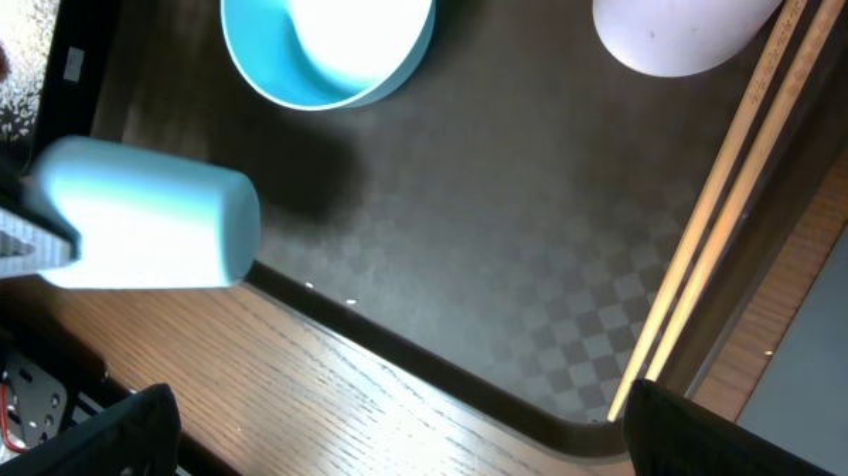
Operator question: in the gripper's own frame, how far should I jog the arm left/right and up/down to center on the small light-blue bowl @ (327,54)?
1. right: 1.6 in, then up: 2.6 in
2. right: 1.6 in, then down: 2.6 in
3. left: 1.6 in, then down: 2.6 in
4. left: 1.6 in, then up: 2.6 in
4. left: 1.6 in, then up: 2.6 in
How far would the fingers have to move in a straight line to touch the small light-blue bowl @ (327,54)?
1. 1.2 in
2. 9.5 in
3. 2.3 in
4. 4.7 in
2. 9.5 in
